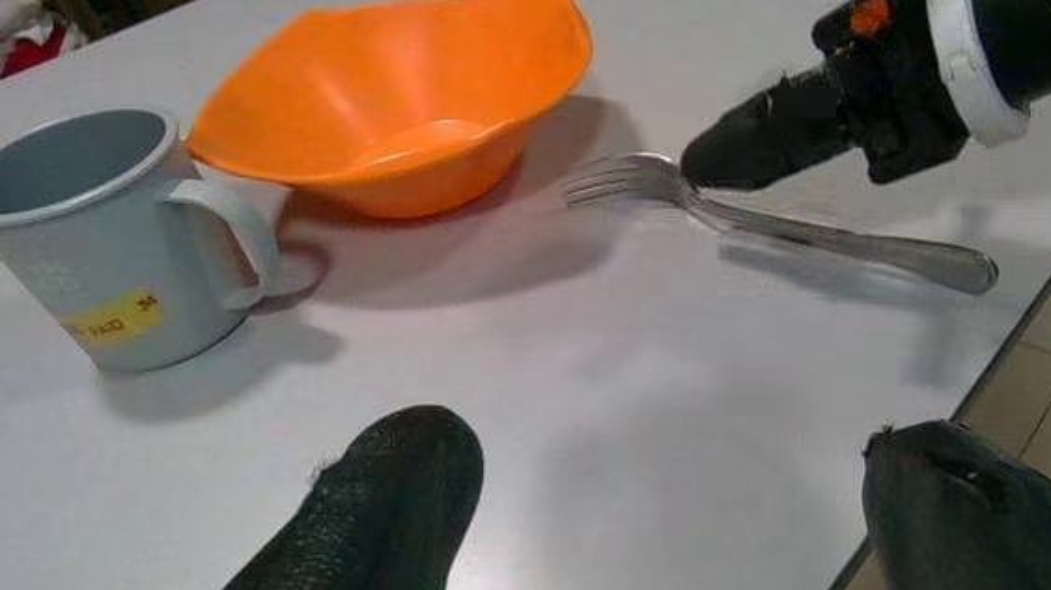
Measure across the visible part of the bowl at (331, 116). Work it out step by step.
Actual size ≈ 16.4 cm
Endpoints: (191, 131), (570, 93)
Size in the image = √((570 − 191)² + (131 − 93)²) = 381 px
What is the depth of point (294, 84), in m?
0.38
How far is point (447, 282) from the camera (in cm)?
32.3
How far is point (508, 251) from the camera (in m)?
0.33
